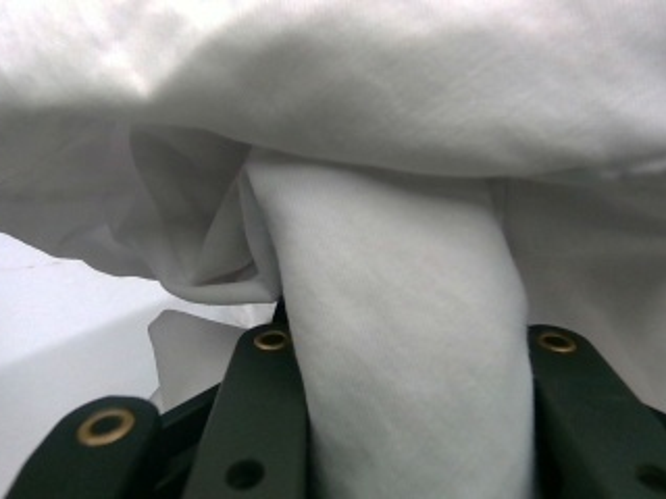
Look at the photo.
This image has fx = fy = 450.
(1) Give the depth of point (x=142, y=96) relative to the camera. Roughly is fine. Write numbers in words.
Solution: sixty-eight millimetres
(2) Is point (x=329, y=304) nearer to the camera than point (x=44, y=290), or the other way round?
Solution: point (x=329, y=304)
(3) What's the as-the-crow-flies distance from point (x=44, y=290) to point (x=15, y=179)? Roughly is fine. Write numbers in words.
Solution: one hundred ninety-five millimetres
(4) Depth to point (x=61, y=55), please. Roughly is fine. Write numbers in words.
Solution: sixty-nine millimetres
